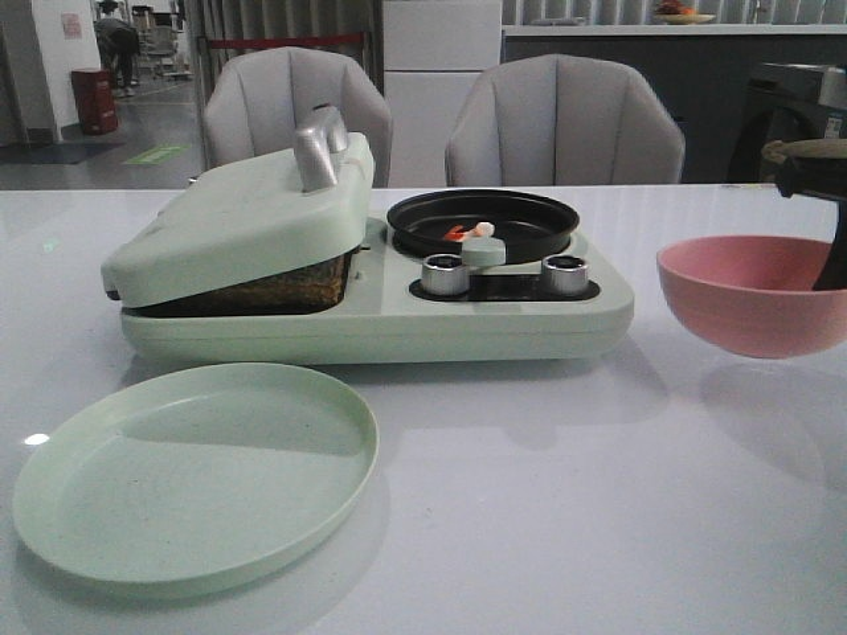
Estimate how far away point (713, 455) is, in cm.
38.3
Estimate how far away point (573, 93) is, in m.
1.411
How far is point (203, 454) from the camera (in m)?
0.376
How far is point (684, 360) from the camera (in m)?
0.490
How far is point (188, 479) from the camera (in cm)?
35.4
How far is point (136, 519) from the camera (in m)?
0.325
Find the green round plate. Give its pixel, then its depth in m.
(209, 479), 0.353 m
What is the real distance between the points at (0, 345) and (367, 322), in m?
0.318
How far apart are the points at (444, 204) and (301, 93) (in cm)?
131.7
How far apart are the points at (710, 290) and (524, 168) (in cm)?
105.1
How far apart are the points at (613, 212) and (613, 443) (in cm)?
53.0
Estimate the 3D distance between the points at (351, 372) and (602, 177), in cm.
105.4
